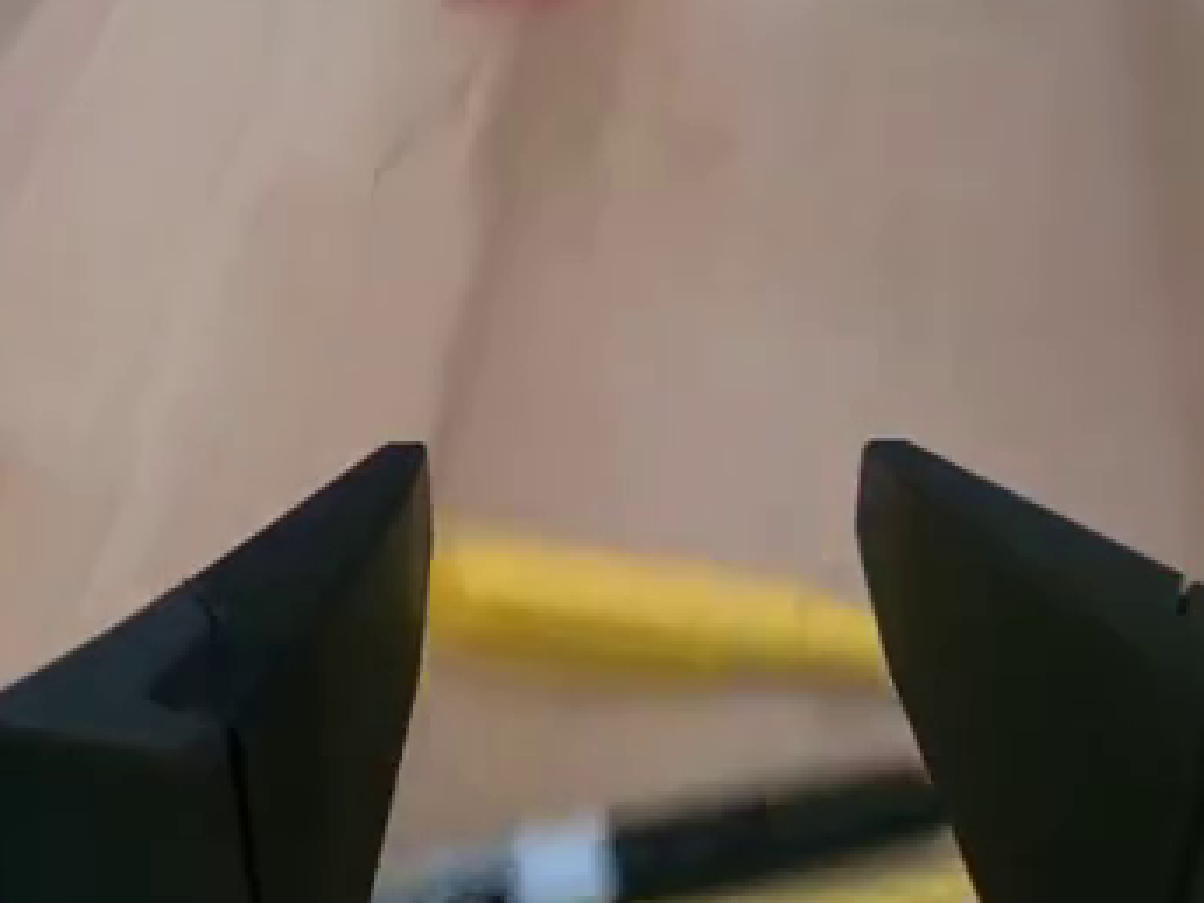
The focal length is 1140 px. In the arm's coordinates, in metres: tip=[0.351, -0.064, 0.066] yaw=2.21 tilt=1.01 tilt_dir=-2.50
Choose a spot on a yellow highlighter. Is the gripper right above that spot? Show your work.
Yellow highlighter: pixel (537, 603)
Spot straight below the gripper: (626, 731)
Gap right in the image ≈ -0.013 m
Gap up in the image ≈ 0.017 m
Image right, in the arm's axes = (cos(yaw), sin(yaw)) = (cos(2.21), sin(2.21)) = (-0.597, 0.803)
Image up, in the arm's axes = (-sin(yaw), cos(yaw)) = (-0.803, -0.597)
Move = gap right × image right + gap up × image up = -0.013 × (-0.597, 0.803) + 0.017 × (-0.803, -0.597) = (-0.006, -0.021) m
Goal = tip + move = (0.351, -0.064) + (-0.006, -0.021) = (0.345, -0.085) m
Distance to move = √((-0.006)² + (-0.021)²) = 0.022 m
Lined up (within 0.02 m)? 0.022 ≥ 0.02, so no
